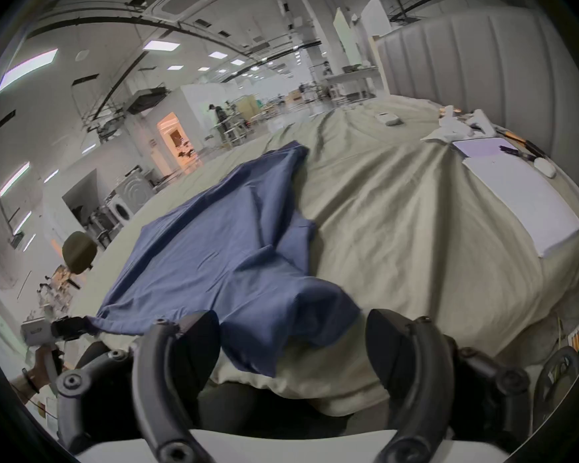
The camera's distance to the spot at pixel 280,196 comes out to 306 mm.
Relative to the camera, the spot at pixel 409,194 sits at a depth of 219 mm.
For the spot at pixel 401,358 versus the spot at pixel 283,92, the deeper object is the spot at pixel 283,92.
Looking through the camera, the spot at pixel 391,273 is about 157 mm away.
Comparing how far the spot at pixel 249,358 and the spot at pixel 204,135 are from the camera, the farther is the spot at pixel 204,135.
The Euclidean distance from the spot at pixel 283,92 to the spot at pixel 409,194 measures 7575 mm.
